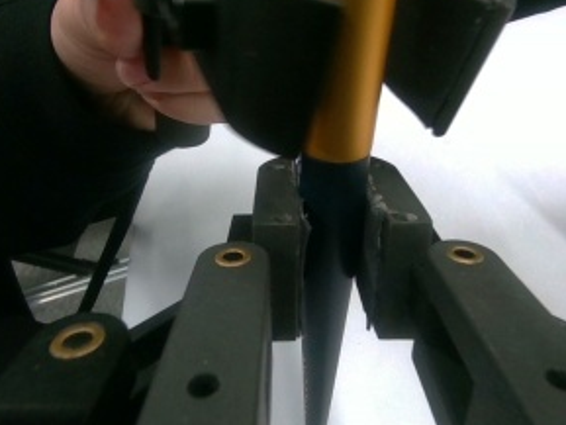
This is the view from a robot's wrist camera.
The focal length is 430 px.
From this vantage point, how far off is the surface at (292, 277) (cm)? Reply in plain English. That's 8.3 cm.
Depth reading at the surface at (433, 369) (cm)? Reply in plain English. It's about 7.3 cm away.
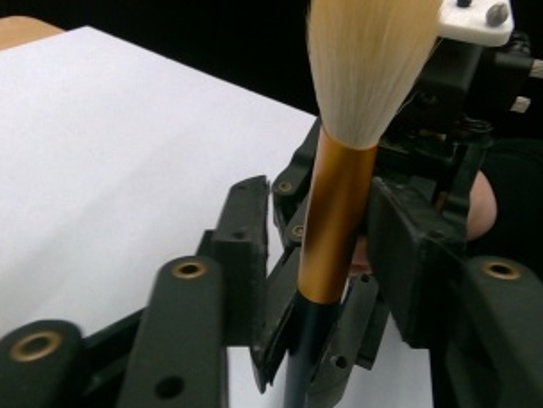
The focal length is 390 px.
From this vantage point, how far off is the surface at (347, 59) (cm)? Reply in plain English. That's 7.5 cm.
Depth reading at the surface at (286, 199) (cm)? Reply in plain English. It's about 15.2 cm away.
